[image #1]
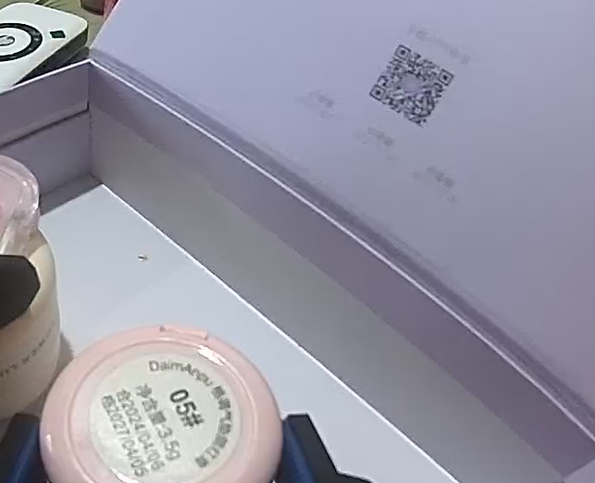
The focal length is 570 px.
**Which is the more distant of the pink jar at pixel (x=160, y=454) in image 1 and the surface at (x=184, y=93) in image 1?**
the surface at (x=184, y=93) in image 1

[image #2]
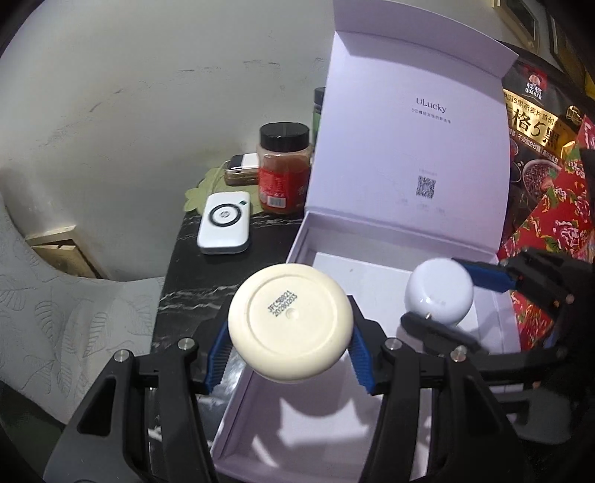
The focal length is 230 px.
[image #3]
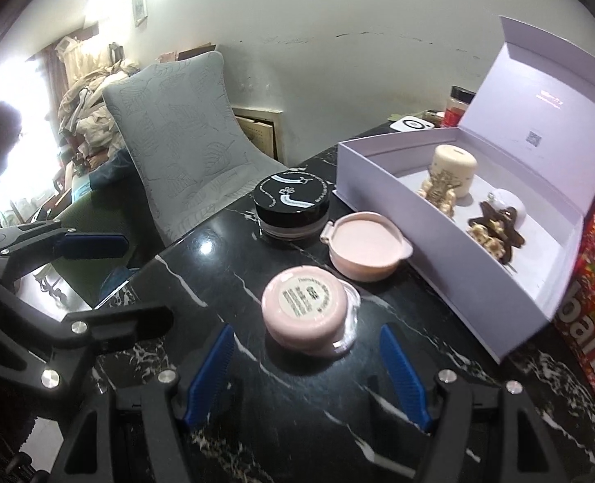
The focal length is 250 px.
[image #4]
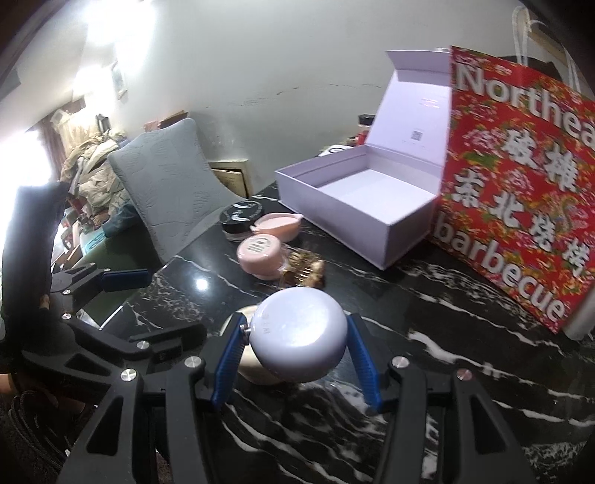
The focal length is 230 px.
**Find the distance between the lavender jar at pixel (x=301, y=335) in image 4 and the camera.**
3.8 inches

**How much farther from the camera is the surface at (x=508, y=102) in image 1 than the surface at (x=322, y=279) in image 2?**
2.1 inches

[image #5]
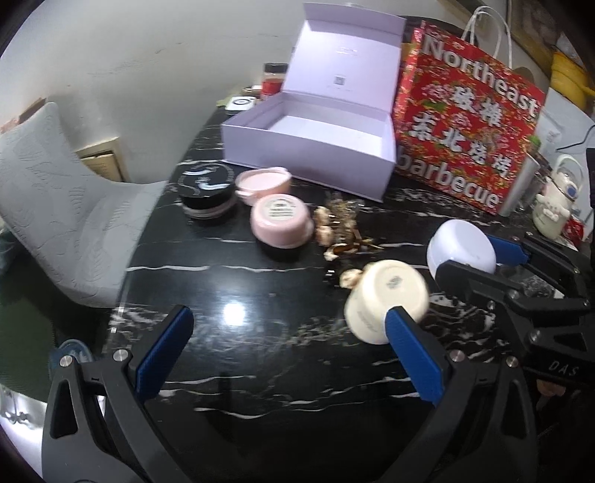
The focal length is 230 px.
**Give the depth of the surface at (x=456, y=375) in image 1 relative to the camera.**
6.4 inches

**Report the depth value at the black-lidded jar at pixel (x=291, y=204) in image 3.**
7.9 inches

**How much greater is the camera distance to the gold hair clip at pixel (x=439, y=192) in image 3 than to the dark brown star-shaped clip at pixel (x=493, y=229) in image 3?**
1.7 inches

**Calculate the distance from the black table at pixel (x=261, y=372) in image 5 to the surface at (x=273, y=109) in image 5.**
16.8 inches

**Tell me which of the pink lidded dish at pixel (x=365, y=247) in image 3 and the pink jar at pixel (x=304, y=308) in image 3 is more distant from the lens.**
the pink lidded dish

